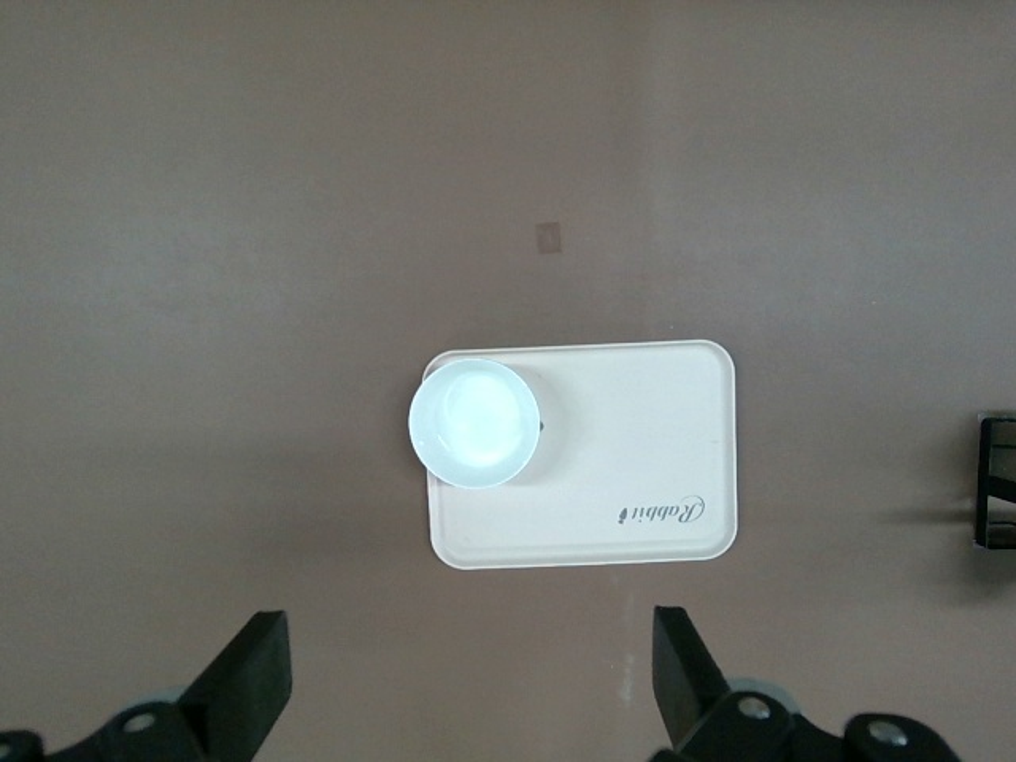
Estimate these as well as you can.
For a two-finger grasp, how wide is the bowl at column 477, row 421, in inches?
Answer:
~4.7 in
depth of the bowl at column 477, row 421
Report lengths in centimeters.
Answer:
~59.4 cm
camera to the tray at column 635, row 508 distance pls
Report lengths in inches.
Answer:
~24.2 in
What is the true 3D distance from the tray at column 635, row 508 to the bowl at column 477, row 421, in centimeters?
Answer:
~18.2 cm
